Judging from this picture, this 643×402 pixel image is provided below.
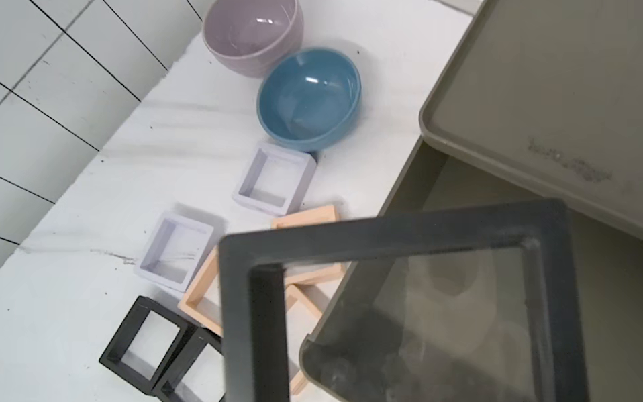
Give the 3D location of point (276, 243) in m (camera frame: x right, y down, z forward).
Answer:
(-0.008, 0.008, 0.094)

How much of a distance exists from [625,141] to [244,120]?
450 mm

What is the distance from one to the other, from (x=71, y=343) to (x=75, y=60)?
0.973 feet

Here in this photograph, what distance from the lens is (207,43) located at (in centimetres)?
56.1

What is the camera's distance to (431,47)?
532 mm

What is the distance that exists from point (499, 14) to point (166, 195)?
0.43 meters

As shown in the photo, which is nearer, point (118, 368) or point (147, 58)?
point (118, 368)

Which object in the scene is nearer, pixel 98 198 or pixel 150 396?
pixel 150 396

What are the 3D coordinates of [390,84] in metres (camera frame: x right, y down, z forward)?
(0.085, -0.125, 0.528)

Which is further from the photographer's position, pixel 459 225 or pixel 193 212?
pixel 193 212

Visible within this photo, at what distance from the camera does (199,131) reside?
59.5 centimetres

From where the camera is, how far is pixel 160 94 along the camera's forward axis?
0.64m

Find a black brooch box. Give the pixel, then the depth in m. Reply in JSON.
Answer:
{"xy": [249, 370], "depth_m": 0.090}

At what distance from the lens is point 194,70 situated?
63.9 centimetres

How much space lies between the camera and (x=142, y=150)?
2.009 ft

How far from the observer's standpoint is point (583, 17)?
0.23m

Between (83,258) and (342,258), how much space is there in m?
0.55

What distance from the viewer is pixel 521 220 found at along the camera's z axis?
0.08 metres
